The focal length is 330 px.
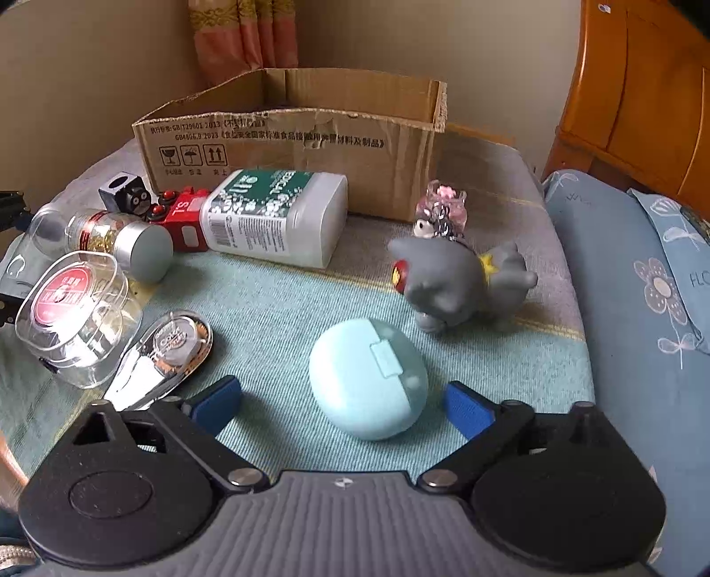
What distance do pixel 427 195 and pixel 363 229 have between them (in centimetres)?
5.7

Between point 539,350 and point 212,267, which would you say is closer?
point 539,350

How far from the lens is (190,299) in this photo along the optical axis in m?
0.192

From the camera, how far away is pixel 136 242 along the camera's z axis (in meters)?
0.169

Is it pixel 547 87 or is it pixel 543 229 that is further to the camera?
pixel 547 87

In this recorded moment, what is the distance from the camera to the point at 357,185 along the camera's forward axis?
219mm

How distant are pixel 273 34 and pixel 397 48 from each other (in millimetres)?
348

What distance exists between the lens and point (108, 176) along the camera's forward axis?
305mm

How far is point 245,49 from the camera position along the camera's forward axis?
55.9cm

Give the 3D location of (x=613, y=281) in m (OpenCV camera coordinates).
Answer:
(0.399, -0.034, 0.368)

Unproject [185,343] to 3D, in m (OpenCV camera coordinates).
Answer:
(-0.083, 0.020, 0.159)

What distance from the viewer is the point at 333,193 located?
0.191 m

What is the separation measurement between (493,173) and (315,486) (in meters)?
0.355

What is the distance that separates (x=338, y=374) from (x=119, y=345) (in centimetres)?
13.2

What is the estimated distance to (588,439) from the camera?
0.068 metres

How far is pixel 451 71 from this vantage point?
705 mm

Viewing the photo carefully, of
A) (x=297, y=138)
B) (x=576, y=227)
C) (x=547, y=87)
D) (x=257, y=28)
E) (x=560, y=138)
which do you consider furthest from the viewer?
(x=547, y=87)

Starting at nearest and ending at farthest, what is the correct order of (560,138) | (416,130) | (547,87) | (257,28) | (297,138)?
1. (416,130)
2. (297,138)
3. (257,28)
4. (560,138)
5. (547,87)

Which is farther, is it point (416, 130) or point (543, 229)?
point (543, 229)

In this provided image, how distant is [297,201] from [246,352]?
0.294ft

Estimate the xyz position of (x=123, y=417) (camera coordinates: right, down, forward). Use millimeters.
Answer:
(-64, 33, 76)

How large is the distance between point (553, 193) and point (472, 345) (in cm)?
63.2

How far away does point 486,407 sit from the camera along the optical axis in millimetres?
100
